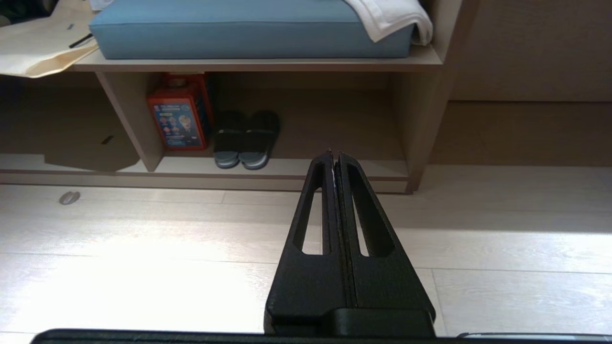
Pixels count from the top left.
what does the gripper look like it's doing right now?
pointing toward a low shelf, holding nothing
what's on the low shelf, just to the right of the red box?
a pair of dark slippers
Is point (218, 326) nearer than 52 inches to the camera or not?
yes
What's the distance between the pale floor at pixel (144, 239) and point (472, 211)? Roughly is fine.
approx. 37 inches
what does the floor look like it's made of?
light wood or wood-look planks
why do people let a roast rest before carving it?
resting helps the meat hold on to its juices when it's cut.
